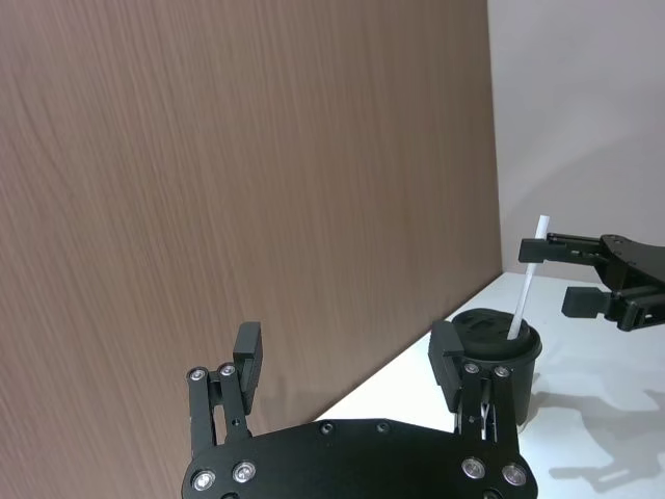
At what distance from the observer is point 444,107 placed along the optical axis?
609 mm

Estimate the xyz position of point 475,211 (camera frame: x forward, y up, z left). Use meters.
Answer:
(0.707, 0.069, -0.249)

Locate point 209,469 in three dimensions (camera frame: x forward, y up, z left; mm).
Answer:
(116, -62, 35)

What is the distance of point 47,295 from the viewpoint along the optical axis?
27.9 centimetres

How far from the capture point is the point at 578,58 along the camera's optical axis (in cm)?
61.0

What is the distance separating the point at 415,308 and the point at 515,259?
1.008ft

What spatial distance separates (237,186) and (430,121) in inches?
13.22

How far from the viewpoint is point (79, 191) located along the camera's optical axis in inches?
11.30

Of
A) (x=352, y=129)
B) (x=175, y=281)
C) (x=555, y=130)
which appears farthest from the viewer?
(x=555, y=130)

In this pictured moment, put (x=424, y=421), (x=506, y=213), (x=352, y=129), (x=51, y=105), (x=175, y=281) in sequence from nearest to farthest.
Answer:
(x=51, y=105) → (x=175, y=281) → (x=424, y=421) → (x=352, y=129) → (x=506, y=213)

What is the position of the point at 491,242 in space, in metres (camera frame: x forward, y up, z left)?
(0.767, 0.017, -0.302)

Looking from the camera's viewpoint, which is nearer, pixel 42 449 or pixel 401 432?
pixel 401 432

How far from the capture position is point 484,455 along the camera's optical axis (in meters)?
0.117

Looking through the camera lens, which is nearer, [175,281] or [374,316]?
[175,281]

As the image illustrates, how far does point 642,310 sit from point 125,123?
1.204 feet

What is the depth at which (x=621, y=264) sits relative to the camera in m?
0.275

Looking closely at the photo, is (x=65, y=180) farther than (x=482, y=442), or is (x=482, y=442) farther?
(x=65, y=180)

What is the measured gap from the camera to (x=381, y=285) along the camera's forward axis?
1.774 feet

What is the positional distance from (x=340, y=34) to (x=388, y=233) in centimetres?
24.2

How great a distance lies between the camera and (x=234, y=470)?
11.6cm

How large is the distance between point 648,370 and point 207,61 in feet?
1.879

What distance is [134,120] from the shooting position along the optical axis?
309 mm

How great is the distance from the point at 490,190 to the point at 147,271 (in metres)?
0.620
